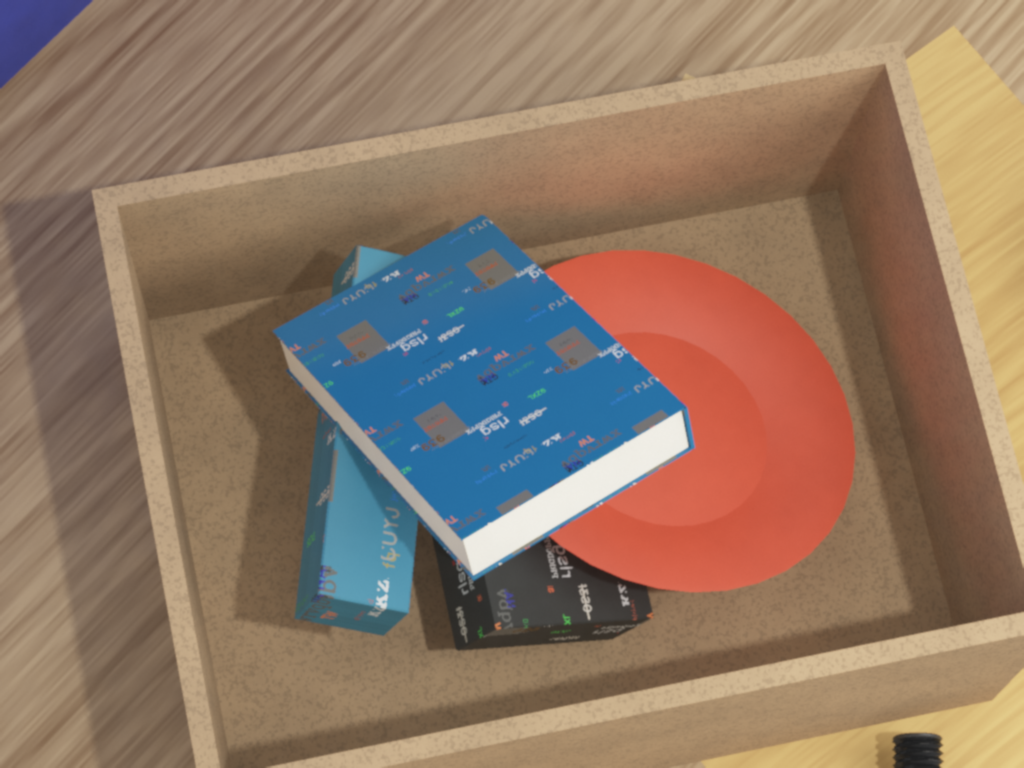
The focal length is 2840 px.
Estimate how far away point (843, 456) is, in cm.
145.9
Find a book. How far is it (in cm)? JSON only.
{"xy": [484, 394], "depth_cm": 131.9}
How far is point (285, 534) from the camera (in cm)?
147.8
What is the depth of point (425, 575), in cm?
147.3
